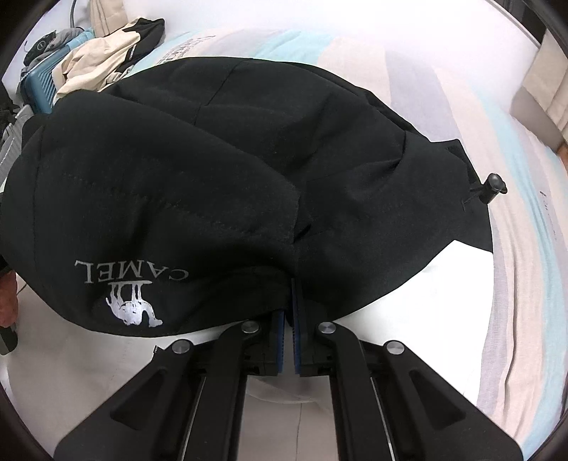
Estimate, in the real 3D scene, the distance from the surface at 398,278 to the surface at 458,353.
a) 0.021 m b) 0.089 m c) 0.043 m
b) 0.089 m

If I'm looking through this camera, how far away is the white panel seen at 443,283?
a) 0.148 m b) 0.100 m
a) 0.148 m

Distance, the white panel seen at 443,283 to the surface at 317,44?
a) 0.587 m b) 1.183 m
a) 0.587 m

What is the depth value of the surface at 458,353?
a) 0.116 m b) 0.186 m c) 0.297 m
a) 0.116 m

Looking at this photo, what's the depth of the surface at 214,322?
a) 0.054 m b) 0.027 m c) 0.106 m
c) 0.106 m

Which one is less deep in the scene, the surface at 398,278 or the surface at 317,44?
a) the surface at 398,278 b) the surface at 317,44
a) the surface at 398,278

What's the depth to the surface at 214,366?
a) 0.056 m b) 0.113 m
a) 0.056 m

